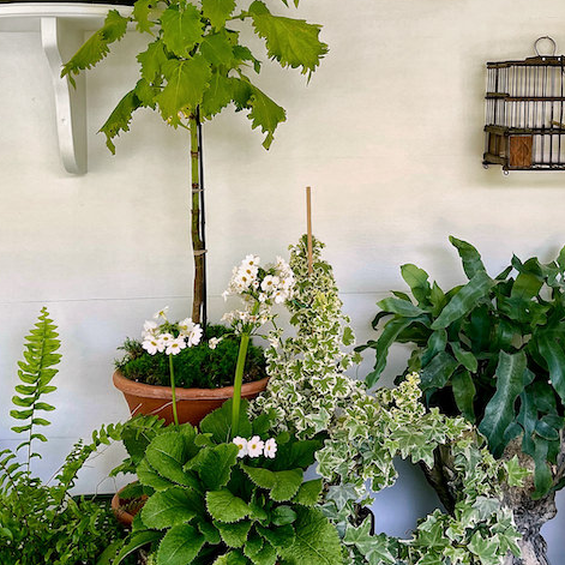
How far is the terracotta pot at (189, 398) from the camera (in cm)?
147.0
